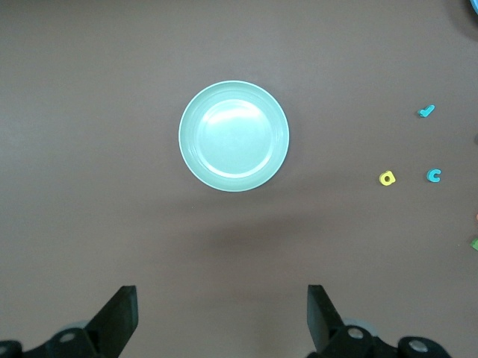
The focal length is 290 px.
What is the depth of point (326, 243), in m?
0.571
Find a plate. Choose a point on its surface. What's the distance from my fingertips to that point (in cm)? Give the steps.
Where the fingertips would meet: at (223, 291), depth: about 16.4 cm
Plate: at (233, 126), depth: about 53.1 cm
Forward = object depth - fingertip depth = 53.1 - 16.4 = 36.7 cm
Right of the fingertips: about -0.4 cm
Down from the fingertips: about -16.5 cm
Straight-line distance = sqrt(forward^2 + right^2 + down^2) = sqrt(36.7^2 + (-0.4)^2 + (-16.5)^2) = 40.2 cm
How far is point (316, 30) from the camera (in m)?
0.505
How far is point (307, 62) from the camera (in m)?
0.514
